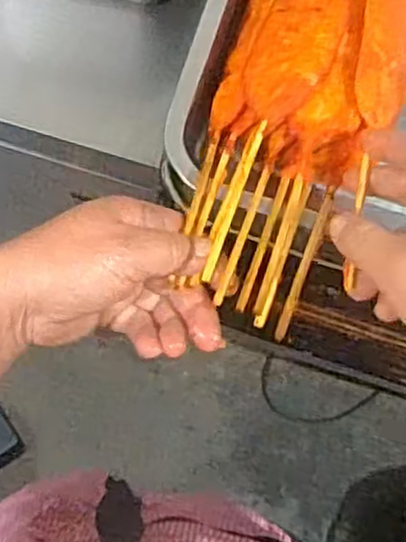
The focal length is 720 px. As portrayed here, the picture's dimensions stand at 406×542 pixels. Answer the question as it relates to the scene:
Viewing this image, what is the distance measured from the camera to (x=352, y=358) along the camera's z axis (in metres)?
0.585

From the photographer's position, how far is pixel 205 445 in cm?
138.6

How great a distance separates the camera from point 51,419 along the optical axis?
1.295 metres

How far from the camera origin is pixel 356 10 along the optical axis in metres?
0.428

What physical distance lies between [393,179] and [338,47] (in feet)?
0.288

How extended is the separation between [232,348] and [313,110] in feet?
3.475

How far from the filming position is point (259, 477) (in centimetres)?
139.1

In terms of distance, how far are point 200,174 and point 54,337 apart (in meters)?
0.123

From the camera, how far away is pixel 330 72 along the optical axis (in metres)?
0.404

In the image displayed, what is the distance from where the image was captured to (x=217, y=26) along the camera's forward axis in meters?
0.433

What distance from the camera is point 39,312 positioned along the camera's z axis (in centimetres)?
34.0

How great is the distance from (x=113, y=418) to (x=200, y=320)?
1.019 m

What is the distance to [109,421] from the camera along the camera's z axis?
1340 mm

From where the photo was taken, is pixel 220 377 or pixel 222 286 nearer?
pixel 222 286

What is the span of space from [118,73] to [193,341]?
0.420 m

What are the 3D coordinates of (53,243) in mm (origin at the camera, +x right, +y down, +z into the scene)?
(-70, -13, 329)

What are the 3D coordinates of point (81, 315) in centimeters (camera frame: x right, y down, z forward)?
(-6.0, 2.2, 34.8)

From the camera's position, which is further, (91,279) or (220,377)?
(220,377)

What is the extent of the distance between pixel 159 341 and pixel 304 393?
1093 mm

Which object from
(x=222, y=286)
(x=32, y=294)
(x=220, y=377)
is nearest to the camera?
(x=32, y=294)

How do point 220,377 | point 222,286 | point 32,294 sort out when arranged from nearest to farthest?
point 32,294, point 222,286, point 220,377

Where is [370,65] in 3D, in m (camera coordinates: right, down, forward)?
(0.092, -0.115, 0.408)

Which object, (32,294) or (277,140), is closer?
(32,294)
